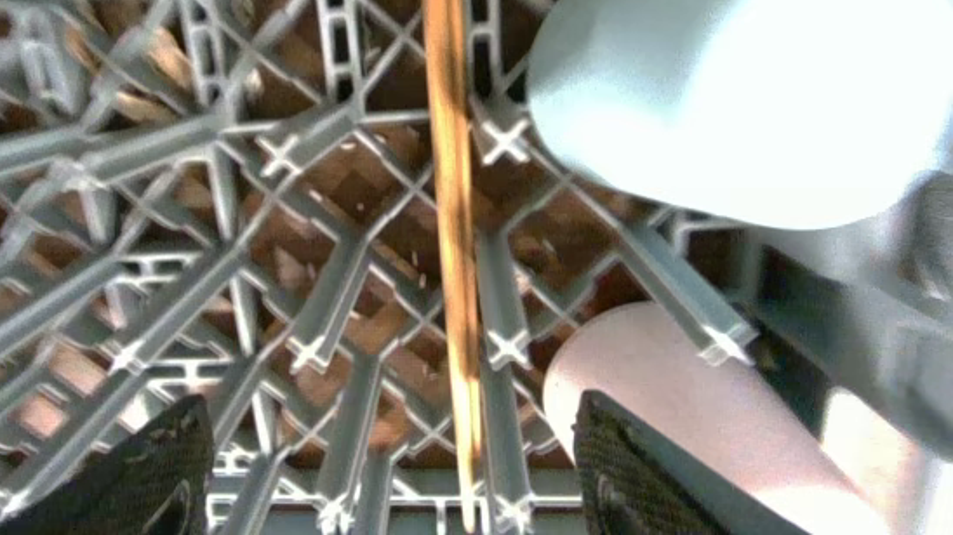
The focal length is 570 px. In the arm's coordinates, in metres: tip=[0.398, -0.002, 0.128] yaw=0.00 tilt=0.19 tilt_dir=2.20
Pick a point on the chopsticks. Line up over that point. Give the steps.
Chopsticks: pixel (447, 223)
Going straight down, the gripper lands at: (434, 217)
Gap right in the image ~ 0.005 m
Gap up in the image ~ -0.002 m
Image right, in the arm's axes = (cos(yaw), sin(yaw)) = (cos(0.00), sin(0.00)) = (1.000, 0.000)
Image up, in the arm's axes = (-sin(yaw), cos(yaw)) = (0.000, 1.000)
Move = gap right * image right + gap up * image up = 0.005 * (1.000, 0.000) + (-0.002) * (0.000, 1.000) = (0.005, -0.002) m
New position = tip + move = (0.398, -0.002) + (0.005, -0.002) = (0.403, -0.004) m
Distance to move = sqrt(0.005**2 + (-0.002)**2) = 0.005 m
Lined up to begin with (within 0.02 m)? 0.005 < 0.02, so yes
